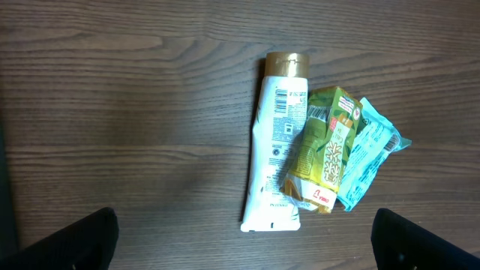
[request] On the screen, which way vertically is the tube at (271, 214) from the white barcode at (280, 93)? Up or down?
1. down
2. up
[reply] 1. down
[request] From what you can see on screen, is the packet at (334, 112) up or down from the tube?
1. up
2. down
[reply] 1. up
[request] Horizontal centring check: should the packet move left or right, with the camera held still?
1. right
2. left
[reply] 2. left
